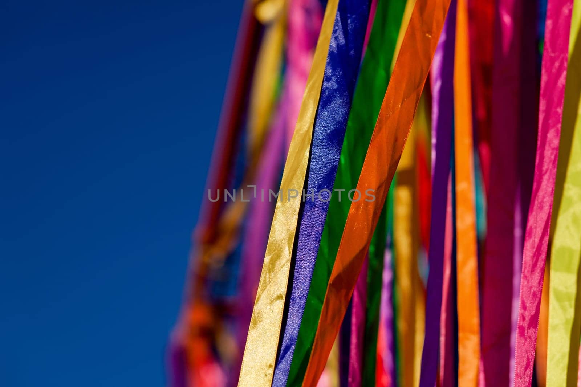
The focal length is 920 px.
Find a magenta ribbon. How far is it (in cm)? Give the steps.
Position in the image: (357, 328)
Endpoints: (354, 386), (365, 257)
Span in the image = sqrt((365 - 354)**2 + (386 - 257)**2) = 129 px
True span ~ 14.1 cm
Depth = focal length * true span / span in the image = 920 * 14.1 / 129 = 100.6 cm
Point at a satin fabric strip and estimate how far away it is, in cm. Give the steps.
Position in the image: (385, 328)
Endpoints: (385, 386), (387, 248)
Span in the image = sqrt((387 - 385)**2 + (386 - 248)**2) = 138 px
True span ~ 15.9 cm
Depth = focal length * true span / span in the image = 920 * 15.9 / 138 = 106.0 cm
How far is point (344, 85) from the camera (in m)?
0.961
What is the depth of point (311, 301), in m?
0.891
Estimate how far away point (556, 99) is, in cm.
89.7
